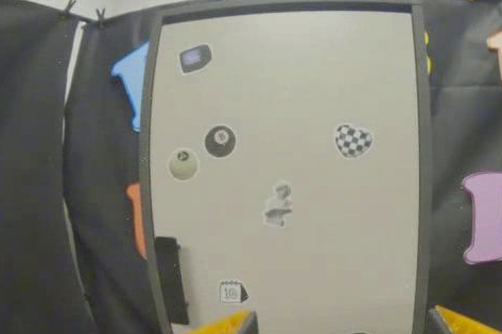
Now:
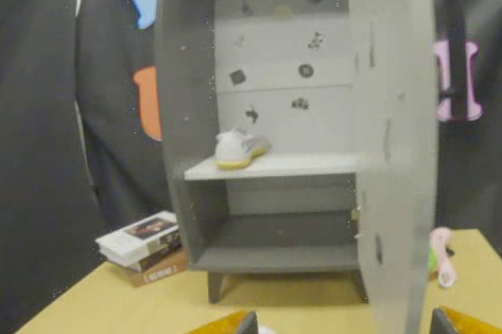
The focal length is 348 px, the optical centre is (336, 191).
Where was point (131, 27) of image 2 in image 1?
[124, 125]
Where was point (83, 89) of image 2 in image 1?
[69, 191]
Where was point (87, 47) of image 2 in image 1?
[73, 145]
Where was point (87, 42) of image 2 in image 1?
[73, 140]
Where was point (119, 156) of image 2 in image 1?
[106, 266]
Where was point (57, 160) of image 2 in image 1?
[45, 263]
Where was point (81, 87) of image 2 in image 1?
[67, 188]
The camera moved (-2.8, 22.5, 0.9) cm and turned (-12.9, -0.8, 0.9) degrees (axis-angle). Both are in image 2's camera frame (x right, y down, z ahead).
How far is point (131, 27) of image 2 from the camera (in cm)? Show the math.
Same point in image 1: (124, 125)
Lens distortion: too large to triangulate
Depth: about 96.6 cm
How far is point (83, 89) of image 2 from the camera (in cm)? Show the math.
Same point in image 1: (69, 191)
Lens distortion: too large to triangulate
Depth: about 99.1 cm
